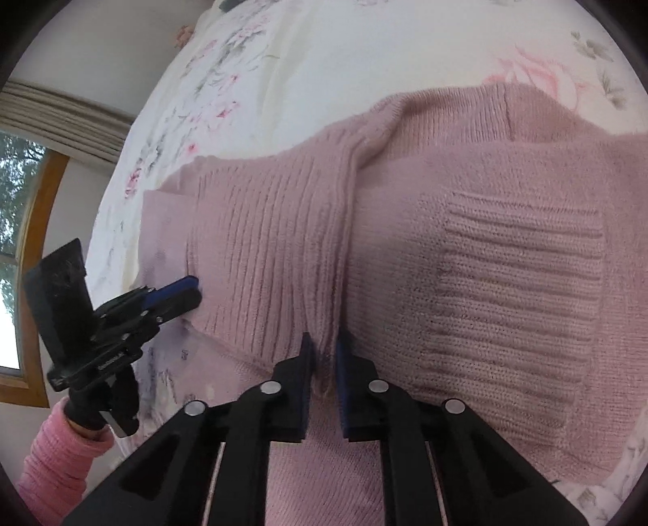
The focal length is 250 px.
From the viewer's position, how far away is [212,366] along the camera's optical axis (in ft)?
0.559

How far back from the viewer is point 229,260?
159mm

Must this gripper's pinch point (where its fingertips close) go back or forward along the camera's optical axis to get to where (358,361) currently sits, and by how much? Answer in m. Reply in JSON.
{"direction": "back", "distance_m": 0.037}

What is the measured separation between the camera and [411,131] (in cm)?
11.0

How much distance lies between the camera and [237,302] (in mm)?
148

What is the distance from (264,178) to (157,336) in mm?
215

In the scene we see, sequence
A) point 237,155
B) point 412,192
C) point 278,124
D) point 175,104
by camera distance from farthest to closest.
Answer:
point 175,104, point 237,155, point 278,124, point 412,192

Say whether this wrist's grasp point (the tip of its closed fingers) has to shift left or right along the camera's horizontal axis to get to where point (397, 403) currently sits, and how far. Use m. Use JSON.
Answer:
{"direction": "right", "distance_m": 0.021}

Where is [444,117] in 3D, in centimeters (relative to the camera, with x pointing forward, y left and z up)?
(9.9, -6.2, 8.3)

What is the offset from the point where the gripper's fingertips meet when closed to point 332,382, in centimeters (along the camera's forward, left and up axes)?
(-1.9, -0.3, -1.4)

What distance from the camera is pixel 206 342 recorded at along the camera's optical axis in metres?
0.178

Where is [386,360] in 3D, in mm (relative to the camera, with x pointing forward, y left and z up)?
(97, -25, -35)

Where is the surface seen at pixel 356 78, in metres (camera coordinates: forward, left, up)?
(0.144, -0.024, 0.151)

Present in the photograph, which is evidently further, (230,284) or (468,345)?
(230,284)

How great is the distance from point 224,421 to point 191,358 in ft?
0.507

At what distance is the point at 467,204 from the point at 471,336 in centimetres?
5.0

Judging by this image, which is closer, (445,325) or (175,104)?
(445,325)

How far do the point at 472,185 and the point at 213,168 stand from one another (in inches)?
8.36

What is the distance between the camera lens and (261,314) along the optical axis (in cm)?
13.5

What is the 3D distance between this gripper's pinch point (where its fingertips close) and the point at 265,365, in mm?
39

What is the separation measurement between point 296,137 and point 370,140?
3.02 inches

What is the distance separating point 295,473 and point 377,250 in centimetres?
13.6

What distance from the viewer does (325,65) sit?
0.548ft

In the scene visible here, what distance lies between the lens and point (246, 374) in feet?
0.490

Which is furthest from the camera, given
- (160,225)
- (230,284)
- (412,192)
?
(160,225)

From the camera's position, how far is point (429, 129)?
0.340 feet
